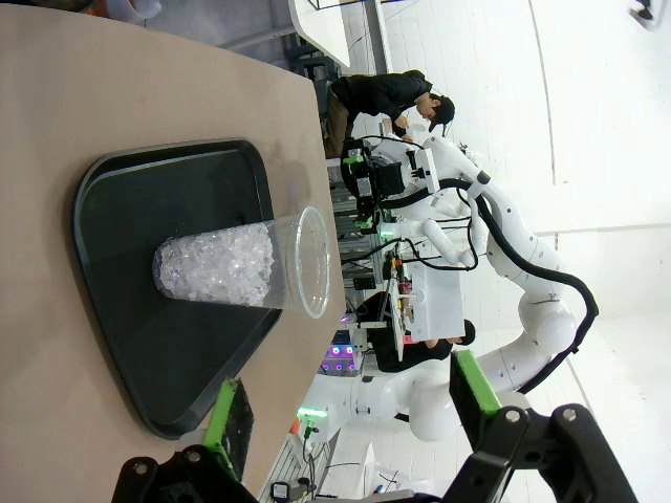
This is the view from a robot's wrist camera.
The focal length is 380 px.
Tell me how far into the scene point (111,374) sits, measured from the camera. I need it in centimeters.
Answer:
26.6 centimeters
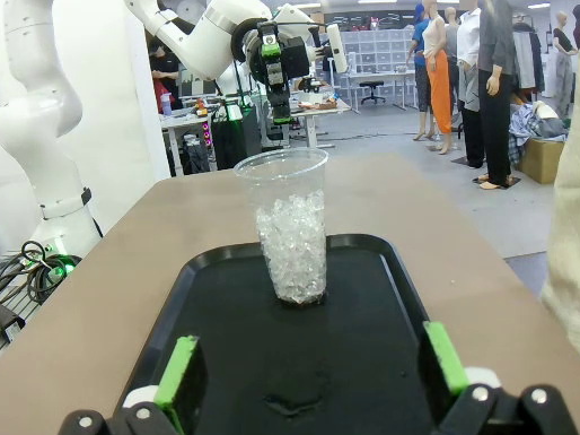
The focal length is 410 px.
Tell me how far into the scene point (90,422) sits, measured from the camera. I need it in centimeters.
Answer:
8.8 centimeters
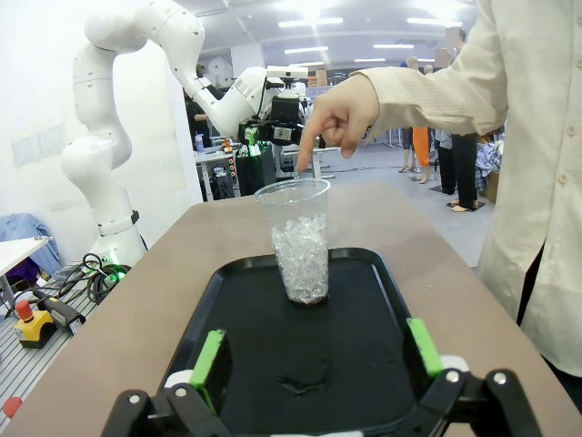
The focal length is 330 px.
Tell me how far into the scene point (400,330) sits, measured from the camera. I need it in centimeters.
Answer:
32.6 centimeters
